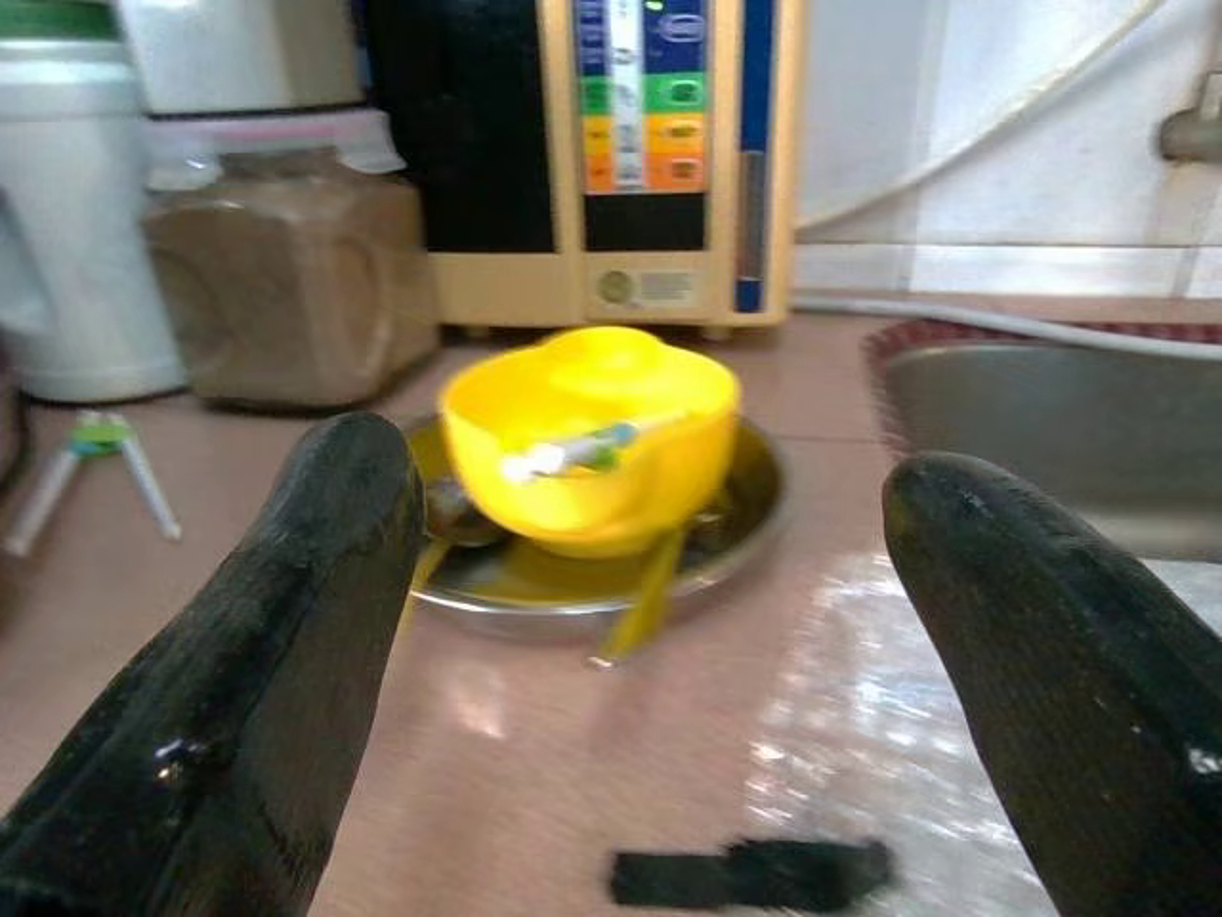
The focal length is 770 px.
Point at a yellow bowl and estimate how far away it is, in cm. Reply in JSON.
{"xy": [587, 381], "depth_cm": 34.0}
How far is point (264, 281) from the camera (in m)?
0.38
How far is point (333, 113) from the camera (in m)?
0.38
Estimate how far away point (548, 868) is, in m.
0.18
